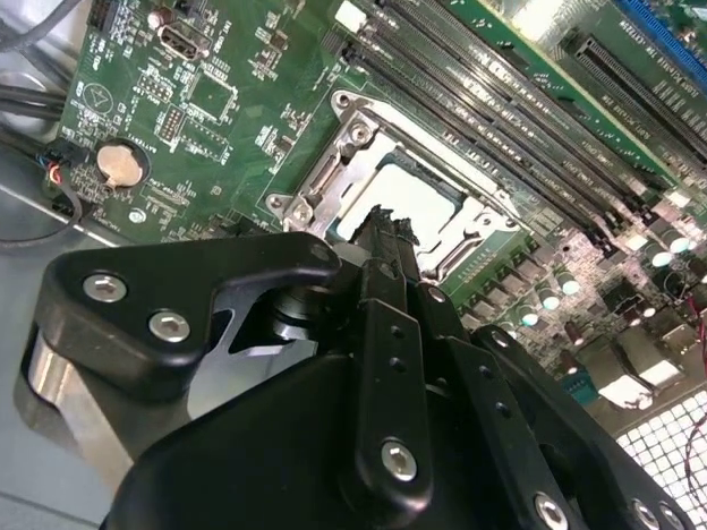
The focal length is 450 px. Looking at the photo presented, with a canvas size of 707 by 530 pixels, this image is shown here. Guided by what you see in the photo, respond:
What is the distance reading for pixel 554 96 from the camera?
166 millimetres

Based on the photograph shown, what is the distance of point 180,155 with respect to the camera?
0.651ft

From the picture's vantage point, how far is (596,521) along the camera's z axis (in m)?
0.078

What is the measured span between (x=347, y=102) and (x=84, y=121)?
0.114 meters

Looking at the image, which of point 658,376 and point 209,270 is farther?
point 658,376

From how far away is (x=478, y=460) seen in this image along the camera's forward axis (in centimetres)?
7.4

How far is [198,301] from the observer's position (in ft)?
0.256

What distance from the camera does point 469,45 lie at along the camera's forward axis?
16.4 cm

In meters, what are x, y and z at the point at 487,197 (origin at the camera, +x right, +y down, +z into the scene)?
(0.060, -0.030, 0.199)

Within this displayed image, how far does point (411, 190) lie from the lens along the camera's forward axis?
0.193 metres

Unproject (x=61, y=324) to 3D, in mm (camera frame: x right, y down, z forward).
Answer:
(-43, 9, 66)

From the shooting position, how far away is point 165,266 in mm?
81

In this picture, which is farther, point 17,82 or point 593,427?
point 17,82

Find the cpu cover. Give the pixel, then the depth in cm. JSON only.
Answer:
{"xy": [332, 164], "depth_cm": 18.8}

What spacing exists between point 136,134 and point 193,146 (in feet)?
0.082

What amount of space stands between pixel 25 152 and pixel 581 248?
272 mm

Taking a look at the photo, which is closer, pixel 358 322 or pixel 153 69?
pixel 358 322

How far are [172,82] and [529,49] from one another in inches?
5.31
